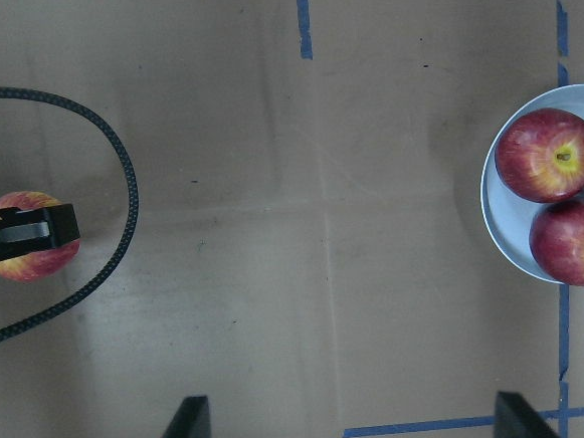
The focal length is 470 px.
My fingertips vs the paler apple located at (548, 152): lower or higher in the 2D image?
lower

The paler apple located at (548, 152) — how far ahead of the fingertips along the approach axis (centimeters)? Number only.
22.2

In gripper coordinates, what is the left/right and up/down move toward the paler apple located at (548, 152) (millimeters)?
right 171, then up 104

